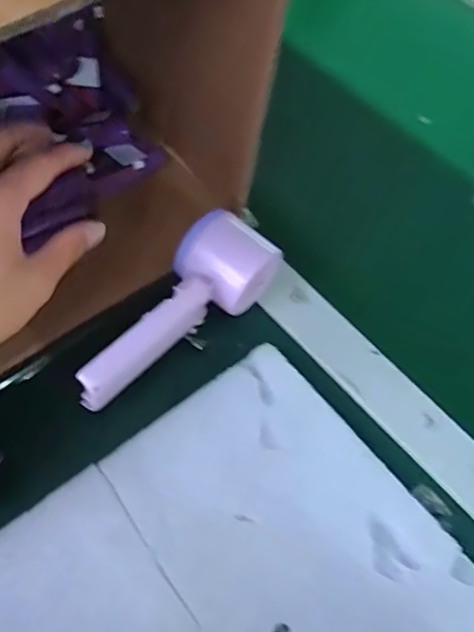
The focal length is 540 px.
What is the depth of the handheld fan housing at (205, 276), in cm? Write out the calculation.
Edge pixels: (239, 217), (89, 411)
Physical size ≈ 16.2 cm
Apparent size = sqrt((239 - 89)^2 + (411 - 217)^2) = 245 px
Distance = focal length * physical size / apparent size = 540 * 16.2 / 245 = 35.7 cm
